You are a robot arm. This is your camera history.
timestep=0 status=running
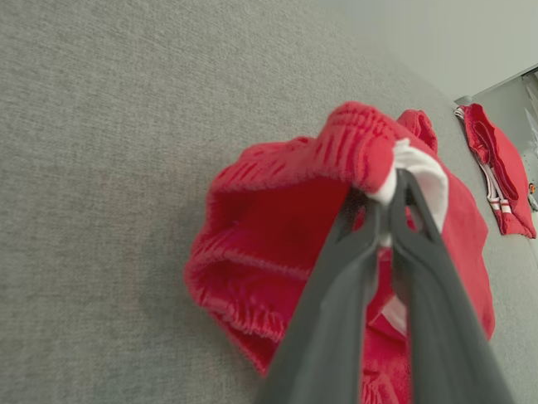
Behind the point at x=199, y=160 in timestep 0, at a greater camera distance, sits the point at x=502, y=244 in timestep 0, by 260 mm.
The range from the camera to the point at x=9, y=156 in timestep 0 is 154 mm.
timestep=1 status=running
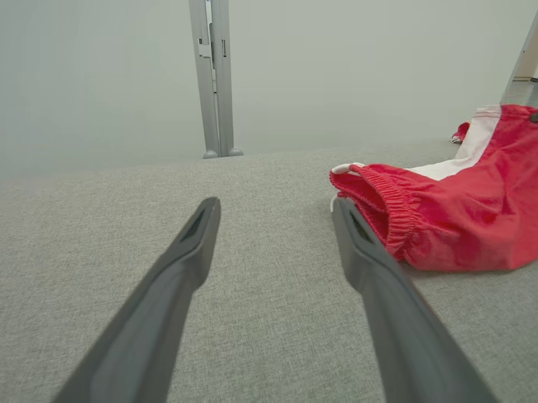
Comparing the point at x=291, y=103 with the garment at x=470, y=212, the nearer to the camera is the garment at x=470, y=212.
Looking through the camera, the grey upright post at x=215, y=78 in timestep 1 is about 628 mm away.
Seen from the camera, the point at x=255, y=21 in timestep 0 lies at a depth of 271 mm.
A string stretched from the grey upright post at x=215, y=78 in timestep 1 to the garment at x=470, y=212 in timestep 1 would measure 587 mm.
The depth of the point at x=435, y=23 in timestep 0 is 803 mm.
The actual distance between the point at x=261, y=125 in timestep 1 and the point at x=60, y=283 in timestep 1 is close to 600 mm.
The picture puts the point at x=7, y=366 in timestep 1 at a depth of 158 mm.
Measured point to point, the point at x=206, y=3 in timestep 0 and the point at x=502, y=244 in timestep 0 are 428 mm apart.
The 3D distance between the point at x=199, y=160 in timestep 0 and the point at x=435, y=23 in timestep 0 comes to 809 mm.
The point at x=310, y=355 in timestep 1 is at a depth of 170 mm.
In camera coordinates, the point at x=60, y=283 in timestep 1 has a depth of 207 mm.
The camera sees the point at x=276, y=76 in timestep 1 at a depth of 661 mm.
